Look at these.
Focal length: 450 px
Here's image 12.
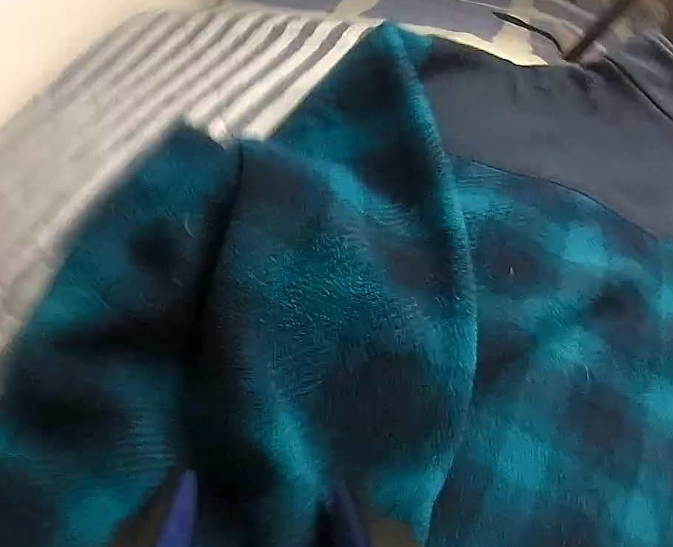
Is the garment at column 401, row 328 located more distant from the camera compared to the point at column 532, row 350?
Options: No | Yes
No
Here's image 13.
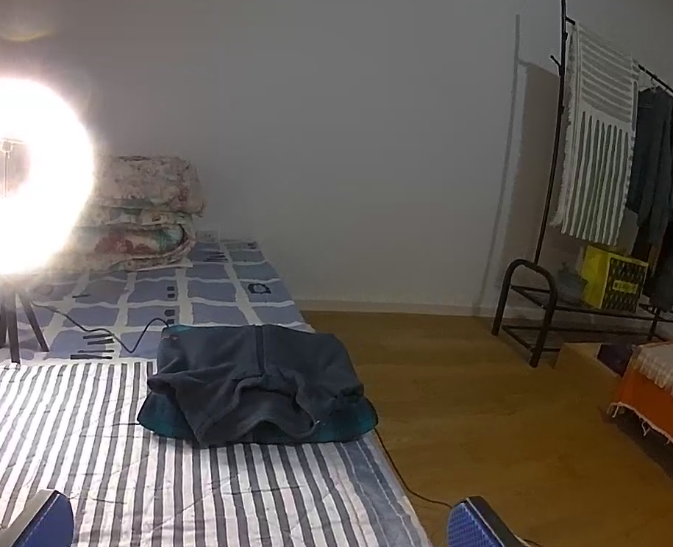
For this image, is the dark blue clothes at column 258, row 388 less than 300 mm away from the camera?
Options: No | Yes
No
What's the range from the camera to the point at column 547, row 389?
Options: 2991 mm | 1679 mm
1679 mm
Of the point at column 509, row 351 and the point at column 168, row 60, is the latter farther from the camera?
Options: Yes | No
No
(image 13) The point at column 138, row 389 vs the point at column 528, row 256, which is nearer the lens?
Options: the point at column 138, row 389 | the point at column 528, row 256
the point at column 138, row 389
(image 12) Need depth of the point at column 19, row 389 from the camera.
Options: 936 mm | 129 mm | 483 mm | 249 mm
129 mm
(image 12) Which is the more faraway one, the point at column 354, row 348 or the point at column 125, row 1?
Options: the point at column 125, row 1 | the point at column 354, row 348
the point at column 125, row 1
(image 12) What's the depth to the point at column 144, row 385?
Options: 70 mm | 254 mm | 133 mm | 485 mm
133 mm
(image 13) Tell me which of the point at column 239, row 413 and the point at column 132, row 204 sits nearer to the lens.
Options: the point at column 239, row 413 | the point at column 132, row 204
the point at column 239, row 413
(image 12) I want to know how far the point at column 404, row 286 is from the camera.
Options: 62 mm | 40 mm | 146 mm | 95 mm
146 mm
